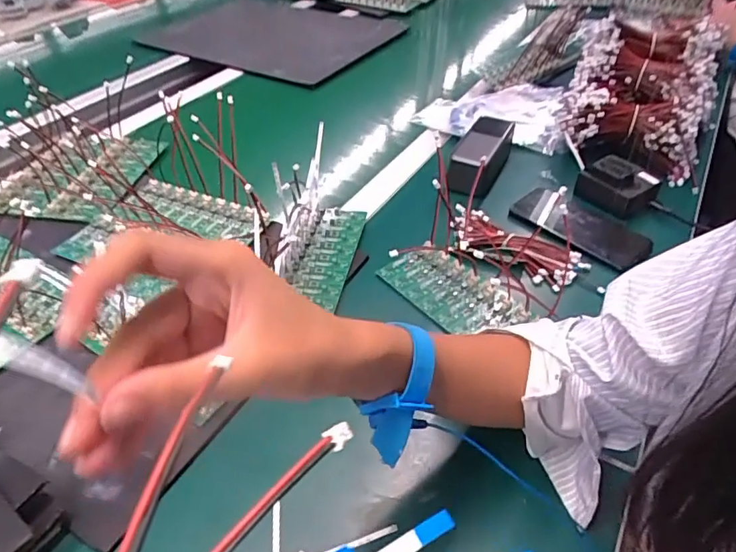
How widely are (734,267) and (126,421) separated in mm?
301

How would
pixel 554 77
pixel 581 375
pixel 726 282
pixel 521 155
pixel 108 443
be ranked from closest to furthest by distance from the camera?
pixel 108 443 → pixel 726 282 → pixel 581 375 → pixel 521 155 → pixel 554 77

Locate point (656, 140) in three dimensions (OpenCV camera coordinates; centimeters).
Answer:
(37.5, -17.6, 67.9)

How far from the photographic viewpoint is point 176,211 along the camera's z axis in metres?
0.638

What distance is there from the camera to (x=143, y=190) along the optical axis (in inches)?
26.25

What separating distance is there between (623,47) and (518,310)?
18.42 inches

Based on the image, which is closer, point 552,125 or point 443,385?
point 443,385

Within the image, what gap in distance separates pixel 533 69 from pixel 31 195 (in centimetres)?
81.3

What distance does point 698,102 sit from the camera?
2.209 feet

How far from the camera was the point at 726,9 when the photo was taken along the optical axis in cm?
94.0

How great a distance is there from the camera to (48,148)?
70.4cm

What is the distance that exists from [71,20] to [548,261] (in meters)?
1.290

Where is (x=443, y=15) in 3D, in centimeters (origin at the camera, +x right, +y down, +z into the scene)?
(20.6, -71.4, 143.0)

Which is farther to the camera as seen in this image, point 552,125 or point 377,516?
point 552,125

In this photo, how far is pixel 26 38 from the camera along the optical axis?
1181 mm

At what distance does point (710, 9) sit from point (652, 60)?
0.343 m

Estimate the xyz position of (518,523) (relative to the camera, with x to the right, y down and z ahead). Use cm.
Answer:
(10.8, 17.9, 37.8)

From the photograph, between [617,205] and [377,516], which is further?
[617,205]

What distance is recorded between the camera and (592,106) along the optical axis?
69.9 cm

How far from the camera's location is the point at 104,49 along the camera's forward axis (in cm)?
110.4

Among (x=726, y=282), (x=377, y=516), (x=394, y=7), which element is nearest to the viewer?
(x=726, y=282)

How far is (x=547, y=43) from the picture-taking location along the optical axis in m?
0.923

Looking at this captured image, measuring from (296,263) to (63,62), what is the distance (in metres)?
0.951
